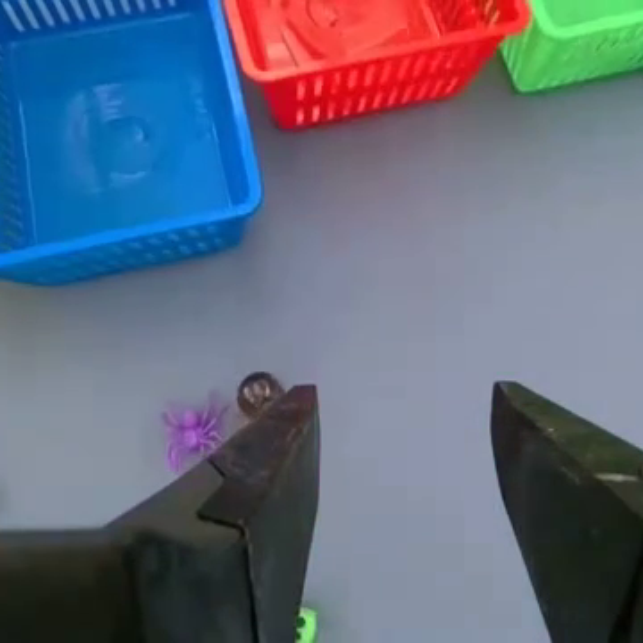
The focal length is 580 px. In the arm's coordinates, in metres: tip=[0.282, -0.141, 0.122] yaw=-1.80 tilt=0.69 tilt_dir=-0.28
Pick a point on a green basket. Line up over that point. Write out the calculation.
Green basket: at (590, 38)
Where the gripper would land: (359, 473)
Error right in the image ≈ 0.090 m
Error up in the image ≈ 0.166 m
Image right, in the arm's axes = (cos(yaw), sin(yaw)) = (cos(-1.80), sin(-1.80)) = (-0.227, -0.974)
Image up, in the arm's axes = (-sin(yaw), cos(yaw)) = (0.974, -0.227)
Move = error right × image right + error up × image up = 0.090 × (-0.227, -0.974) + 0.166 × (0.974, -0.227) = (0.141, -0.125) m
New position = tip + move = (0.282, -0.141) + (0.141, -0.125) = (0.423, -0.266) m
Length of the move = √(0.141² + (-0.125)²) = 0.188 m
Already lined up (within 0.02 m)? 0.188 ≥ 0.02, so no
